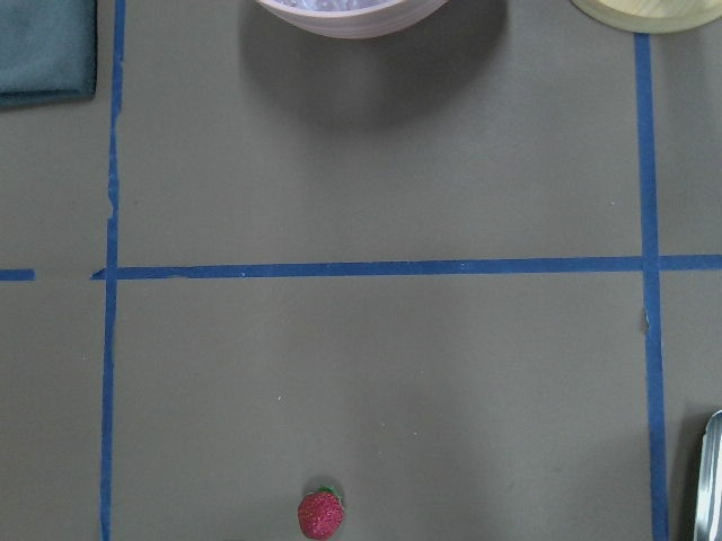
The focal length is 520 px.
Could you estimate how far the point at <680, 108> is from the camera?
Looks like 349 mm.
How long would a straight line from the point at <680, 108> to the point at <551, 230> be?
approx 117 mm
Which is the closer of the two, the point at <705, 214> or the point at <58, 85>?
The point at <705, 214> sits closer.
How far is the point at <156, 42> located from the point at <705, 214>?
Roughly 428 mm.
